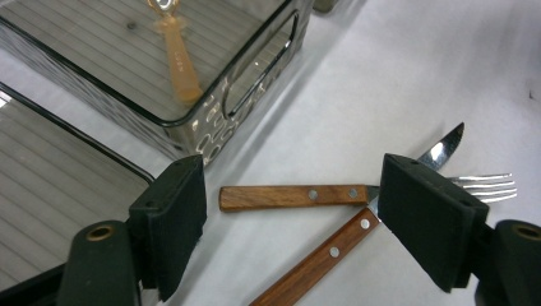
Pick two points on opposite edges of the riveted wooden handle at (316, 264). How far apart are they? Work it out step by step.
Real size ≈ 1.4 cm
Edges: (309, 255), (325, 274)
Apparent size = √((325 − 309)² + (274 − 255)²) = 25 px
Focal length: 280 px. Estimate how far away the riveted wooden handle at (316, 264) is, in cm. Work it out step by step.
Depth = focal length × real size ÷ apparent size = 280 × 1.4 ÷ 25 = 15.7 cm
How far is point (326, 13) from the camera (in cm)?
26.3
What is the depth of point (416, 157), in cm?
21.3
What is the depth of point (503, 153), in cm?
22.2
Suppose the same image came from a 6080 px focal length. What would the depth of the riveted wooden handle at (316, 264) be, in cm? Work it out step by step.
Depth = focal length × real size ÷ apparent size = 6080 × 1.4 ÷ 25 = 340.5 cm
